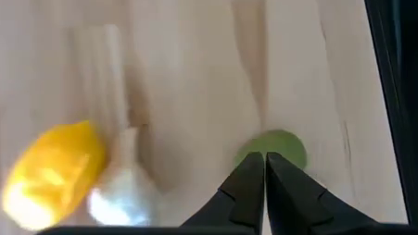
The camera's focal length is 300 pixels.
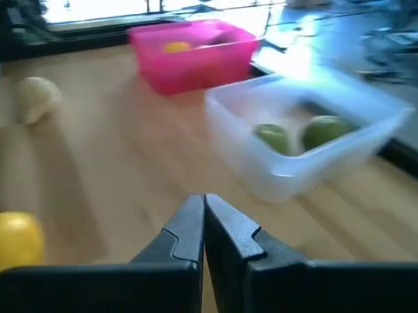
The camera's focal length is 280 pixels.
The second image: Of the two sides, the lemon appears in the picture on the left.
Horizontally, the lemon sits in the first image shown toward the left.
